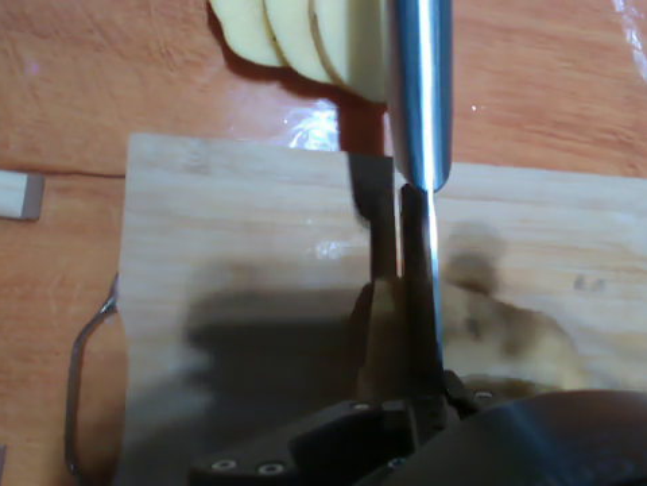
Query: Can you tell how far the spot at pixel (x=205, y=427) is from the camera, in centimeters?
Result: Approximately 26.9cm
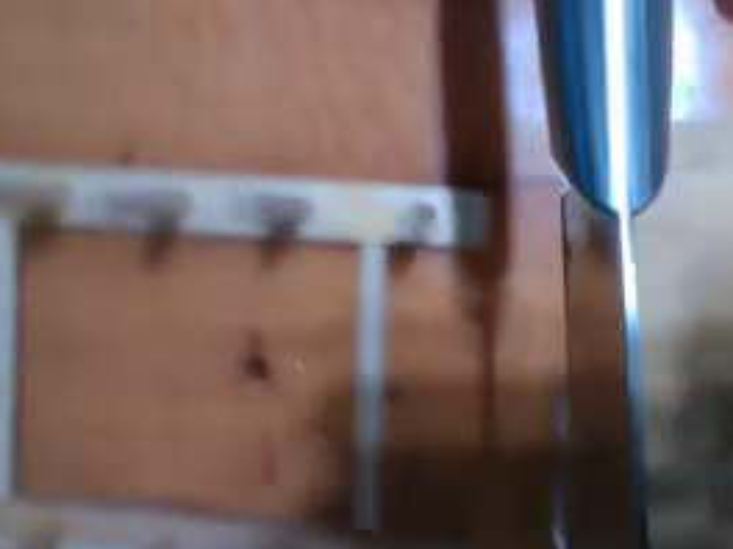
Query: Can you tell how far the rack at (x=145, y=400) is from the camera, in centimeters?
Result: Approximately 45.9cm
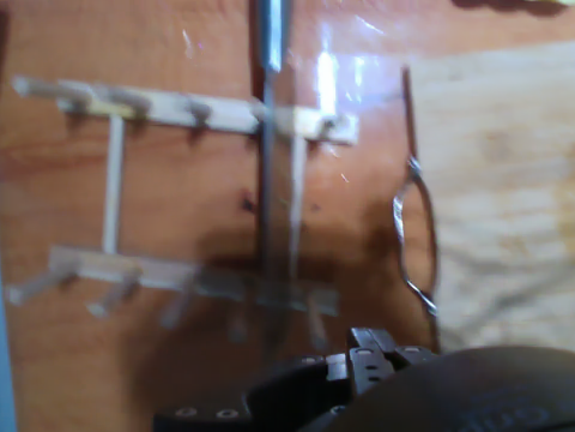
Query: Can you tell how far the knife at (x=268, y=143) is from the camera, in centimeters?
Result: Approximately 30.2cm
